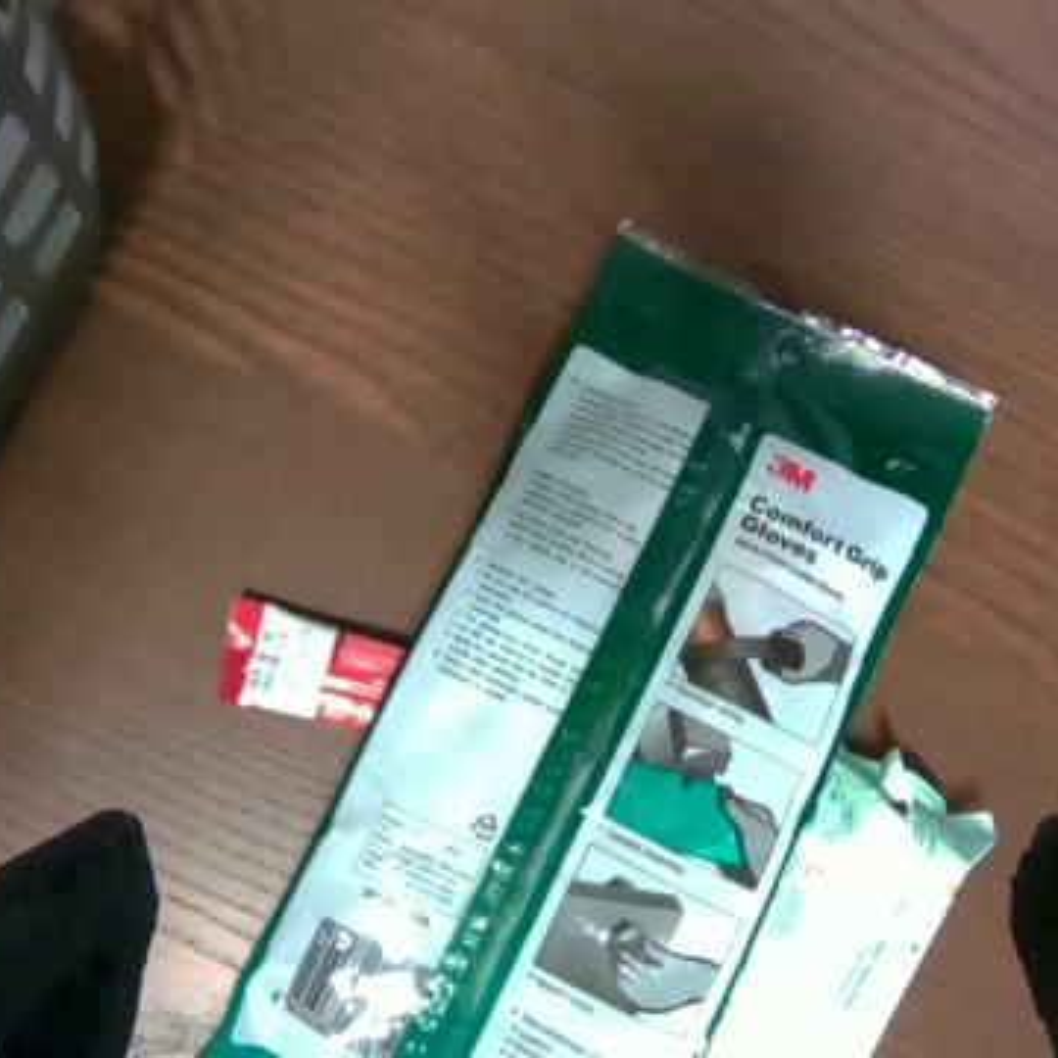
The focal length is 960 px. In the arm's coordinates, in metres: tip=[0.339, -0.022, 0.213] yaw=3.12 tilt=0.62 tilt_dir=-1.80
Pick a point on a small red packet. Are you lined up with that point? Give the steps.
Small red packet: at (307, 665)
Spot straight below the gripper: (476, 740)
Gap right in the image: about -0.054 m
Gap up in the image: about 0.022 m
Image right, in the arm's axes = (cos(yaw), sin(yaw)) = (cos(3.12), sin(3.12)) = (-1.000, 0.022)
Image up, in the arm's axes = (-sin(yaw), cos(yaw)) = (-0.022, -1.000)
Move = gap right * image right + gap up * image up = -0.054 * (-1.000, 0.022) + 0.022 * (-0.022, -1.000) = (0.054, -0.023) m
Goal = tip + move = (0.339, -0.022) + (0.054, -0.023) = (0.393, -0.045) m
Length of the move = sqrt(0.054^2 + (-0.023)^2) = 0.059 m
Lined up (within 0.02 m)? 0.059 >= 0.02, so no
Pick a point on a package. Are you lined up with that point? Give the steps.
Package: at (633, 677)
Spot straight below the gripper: (476, 740)
Gap right in the image: about 0.048 m
Gap up in the image: about 0.019 m
Image right, in the arm's axes = (cos(yaw), sin(yaw)) = (cos(3.12), sin(3.12)) = (-1.000, 0.022)
Image up, in the arm's axes = (-sin(yaw), cos(yaw)) = (-0.022, -1.000)
Move = gap right * image right + gap up * image up = 0.048 * (-1.000, 0.022) + 0.019 * (-0.022, -1.000) = (-0.048, -0.018) m
Goal = tip + move = (0.339, -0.022) + (-0.048, -0.018) = (0.291, -0.040) m
Length of the move = sqrt((-0.048)^2 + (-0.018)^2) = 0.051 m
Lined up (within 0.02 m)? 0.051 >= 0.02, so no
